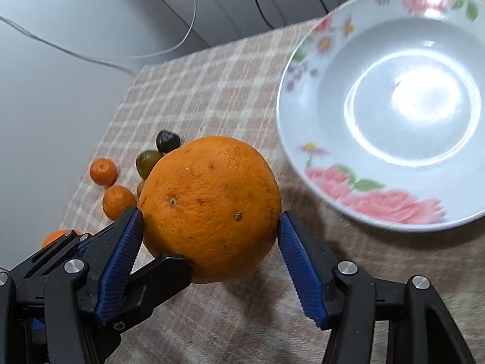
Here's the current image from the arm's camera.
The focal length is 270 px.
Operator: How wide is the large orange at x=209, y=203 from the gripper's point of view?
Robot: roughly 63 mm
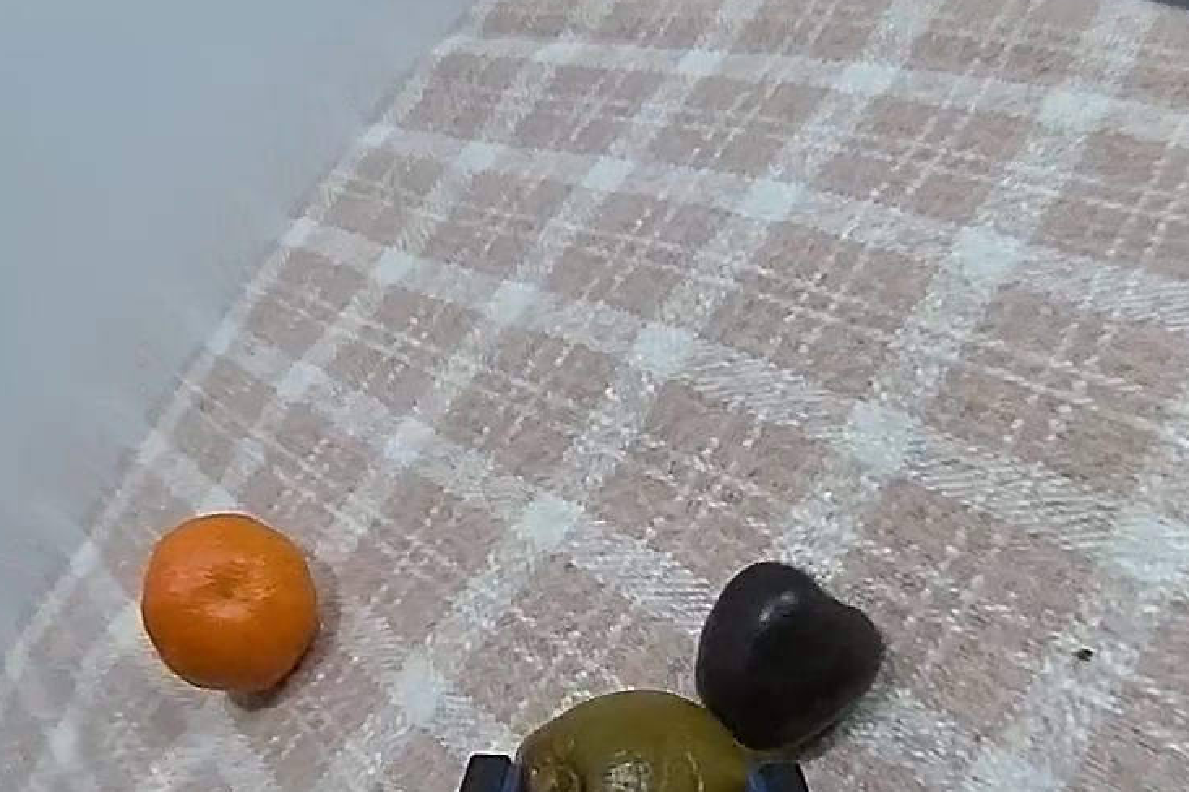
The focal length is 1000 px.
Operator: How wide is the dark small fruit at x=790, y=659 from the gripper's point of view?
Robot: roughly 22 mm
